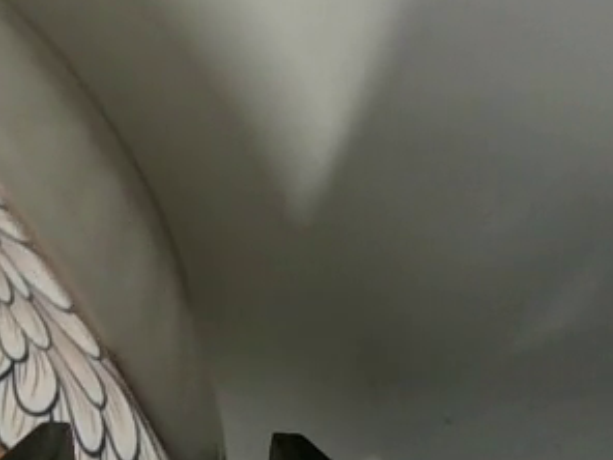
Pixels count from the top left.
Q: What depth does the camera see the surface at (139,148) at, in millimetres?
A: 135 millimetres
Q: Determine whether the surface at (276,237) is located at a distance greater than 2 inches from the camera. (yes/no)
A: yes
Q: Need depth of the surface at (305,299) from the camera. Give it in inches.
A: 5.2 inches
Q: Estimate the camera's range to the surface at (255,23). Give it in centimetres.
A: 10.3 centimetres
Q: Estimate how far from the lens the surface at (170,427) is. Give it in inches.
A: 4.1 inches
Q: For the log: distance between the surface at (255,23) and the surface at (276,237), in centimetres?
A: 3.5 centimetres
